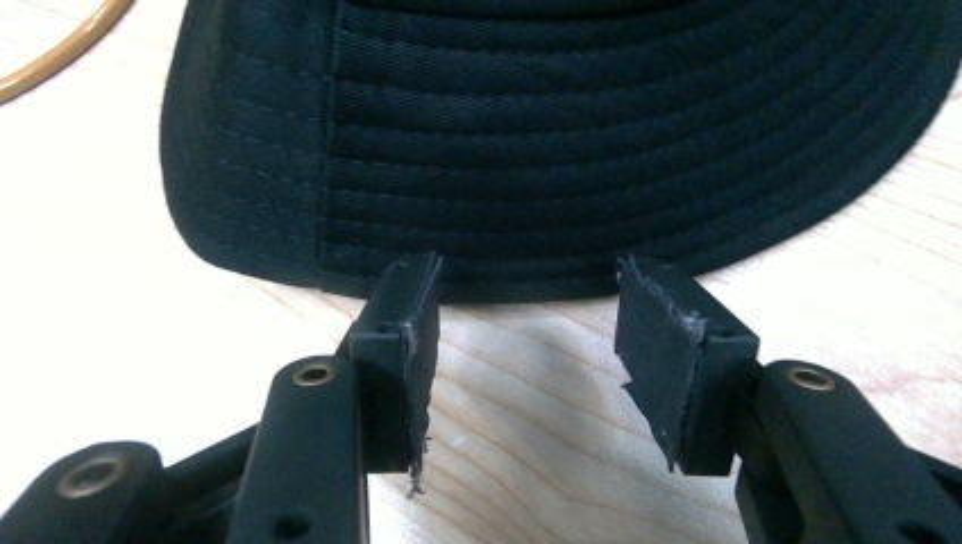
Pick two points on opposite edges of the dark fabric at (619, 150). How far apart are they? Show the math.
Real size ~ 20.8 cm
Opposite edges: (162, 150), (904, 150)
Size in pixels = 904 - 162 = 742 px
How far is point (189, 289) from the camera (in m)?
0.13
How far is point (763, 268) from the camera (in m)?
0.13
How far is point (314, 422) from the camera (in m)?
0.06
